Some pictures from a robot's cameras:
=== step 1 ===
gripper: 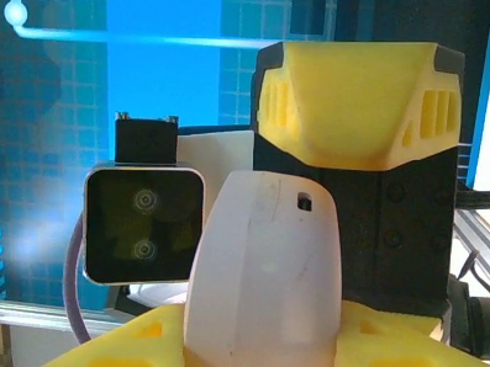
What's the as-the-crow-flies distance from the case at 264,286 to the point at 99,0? I get 79.3 centimeters.
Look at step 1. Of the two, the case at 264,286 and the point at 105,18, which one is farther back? The point at 105,18 is farther.
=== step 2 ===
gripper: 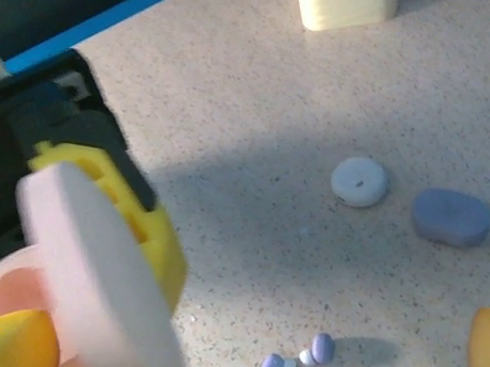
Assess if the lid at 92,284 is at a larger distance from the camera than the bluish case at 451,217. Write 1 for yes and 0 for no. 0
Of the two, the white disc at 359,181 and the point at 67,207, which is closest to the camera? It's the point at 67,207.
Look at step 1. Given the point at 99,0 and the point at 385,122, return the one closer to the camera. the point at 385,122
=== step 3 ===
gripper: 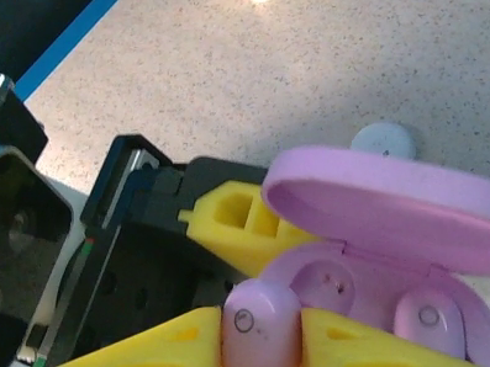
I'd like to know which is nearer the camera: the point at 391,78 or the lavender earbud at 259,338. The lavender earbud at 259,338, by the look of it.
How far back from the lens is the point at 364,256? Somewhere near 12.0 centimeters.
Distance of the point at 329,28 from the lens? Roughly 46.9 centimeters from the viewpoint.
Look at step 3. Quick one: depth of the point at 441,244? I'd say 11.5 centimeters.
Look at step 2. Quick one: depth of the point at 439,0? That's 58.3 centimeters.
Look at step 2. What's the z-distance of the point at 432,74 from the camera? 51.0 centimeters from the camera.
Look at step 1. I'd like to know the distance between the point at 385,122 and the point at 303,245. It comes to 3.1 centimeters.
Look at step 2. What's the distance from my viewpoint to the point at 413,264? The point at 413,264 sits about 38.9 centimeters away.
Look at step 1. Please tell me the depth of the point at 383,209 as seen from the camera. It's about 16.4 centimeters away.
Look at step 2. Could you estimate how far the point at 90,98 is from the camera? I'd say 17.2 centimeters.
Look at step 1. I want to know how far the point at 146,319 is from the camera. The depth is 8.6 centimeters.
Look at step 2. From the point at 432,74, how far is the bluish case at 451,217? I'd say 19.9 centimeters.
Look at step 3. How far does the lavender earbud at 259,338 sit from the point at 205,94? It comes to 42.8 centimeters.
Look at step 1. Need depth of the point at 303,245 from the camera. About 8.7 centimeters.
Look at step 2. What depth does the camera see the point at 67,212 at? Looks like 9.4 centimeters.
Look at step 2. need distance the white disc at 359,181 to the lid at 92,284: Close to 36.2 centimeters.
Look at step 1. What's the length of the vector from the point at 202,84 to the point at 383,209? Just about 65.7 centimeters.
